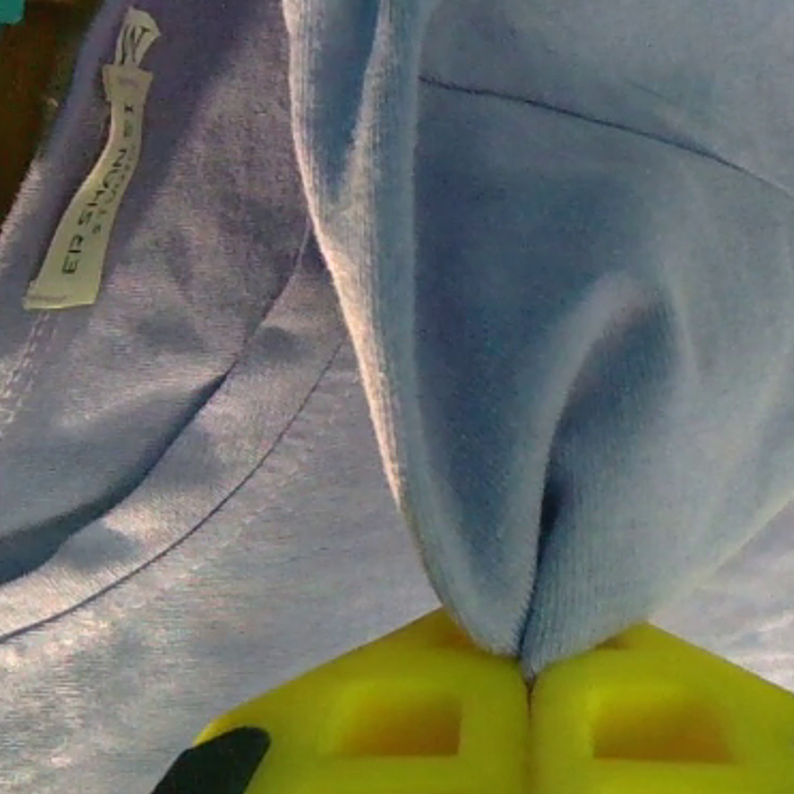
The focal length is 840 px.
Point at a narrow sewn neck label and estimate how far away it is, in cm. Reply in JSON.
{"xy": [69, 279], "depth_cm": 13.8}
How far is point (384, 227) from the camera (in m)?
0.093
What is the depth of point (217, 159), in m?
0.146
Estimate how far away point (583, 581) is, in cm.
8.5
